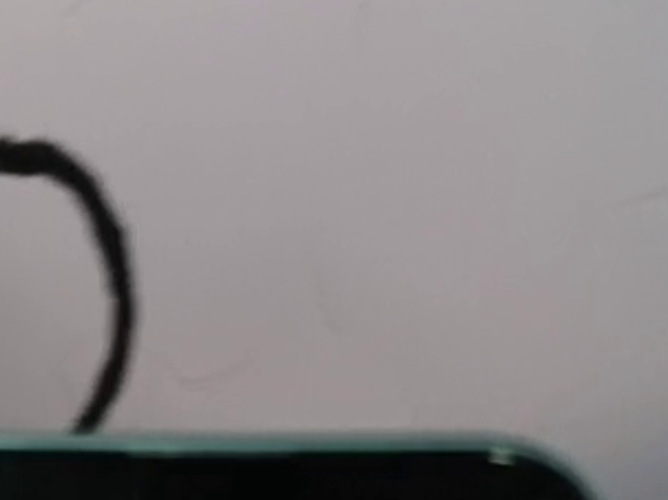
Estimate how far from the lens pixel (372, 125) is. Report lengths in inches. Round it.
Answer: Around 22 in.
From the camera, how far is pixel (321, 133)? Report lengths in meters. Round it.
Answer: It's roughly 0.55 m from the lens.
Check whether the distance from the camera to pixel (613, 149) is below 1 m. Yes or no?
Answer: Yes.
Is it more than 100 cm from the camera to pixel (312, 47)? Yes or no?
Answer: No.
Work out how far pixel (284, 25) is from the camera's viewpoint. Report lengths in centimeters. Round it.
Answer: Looks like 52 cm.
